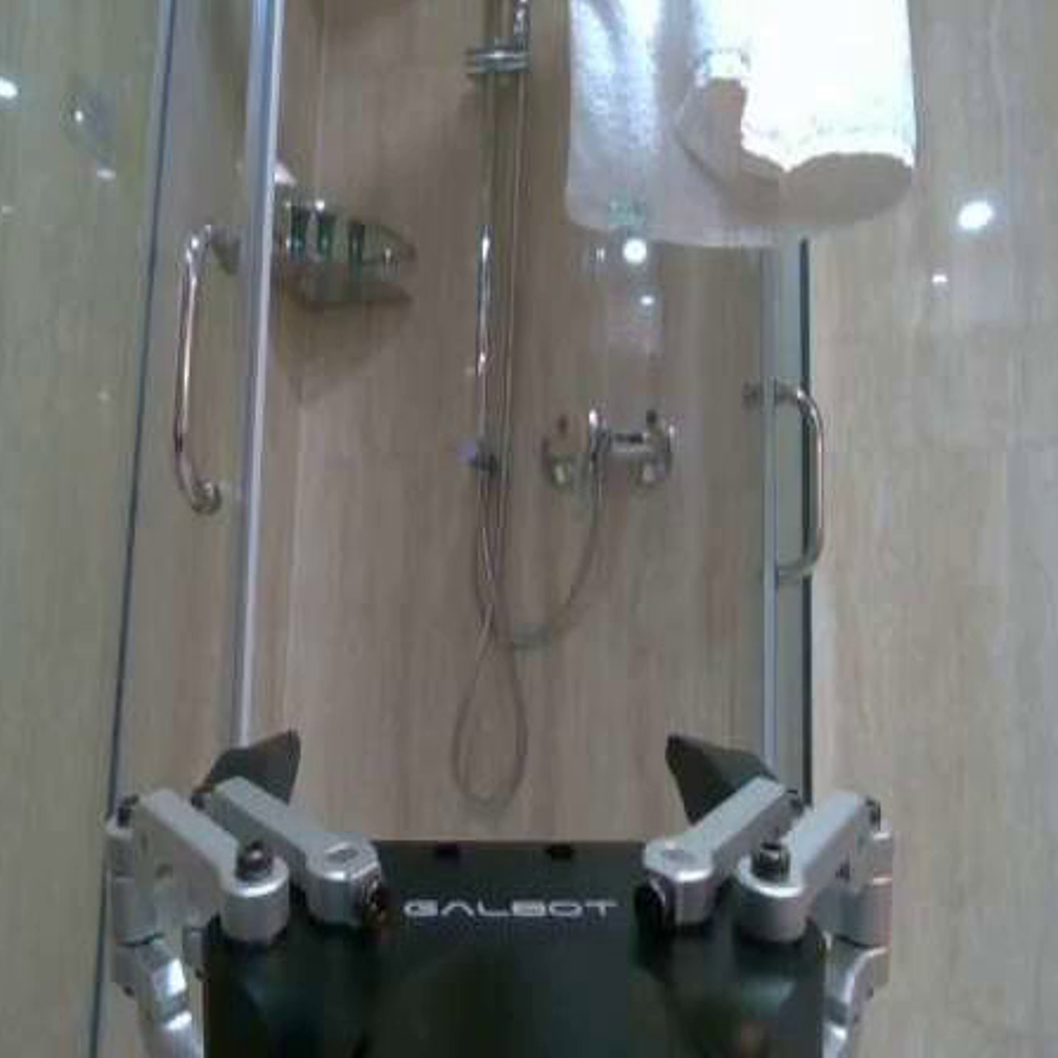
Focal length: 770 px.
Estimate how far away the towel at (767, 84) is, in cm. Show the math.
Physical span: about 22.6 cm
Endpoints: (571, 84), (912, 84)
Span in pixels = 912 - 571 = 341 px
Depth = focal length * physical span / span in pixels = 770 * 22.6 / 341 = 51.0 cm
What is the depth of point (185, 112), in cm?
53.4
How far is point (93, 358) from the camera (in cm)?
52.2
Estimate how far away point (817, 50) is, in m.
0.504
